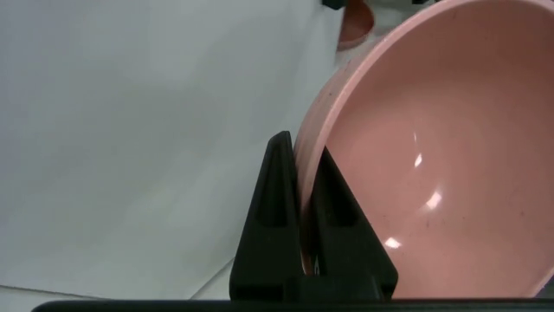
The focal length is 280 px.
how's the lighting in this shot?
it's a bit dim overall, with a few bright reflections on the shiny pink surface.
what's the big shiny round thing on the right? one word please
bowl
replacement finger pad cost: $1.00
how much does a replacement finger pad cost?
$1.00
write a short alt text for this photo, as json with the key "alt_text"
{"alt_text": "close-up of black gripper fingers at the rim of a glossy pink bowl, with a pale surface behind"}
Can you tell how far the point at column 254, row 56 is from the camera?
245 millimetres
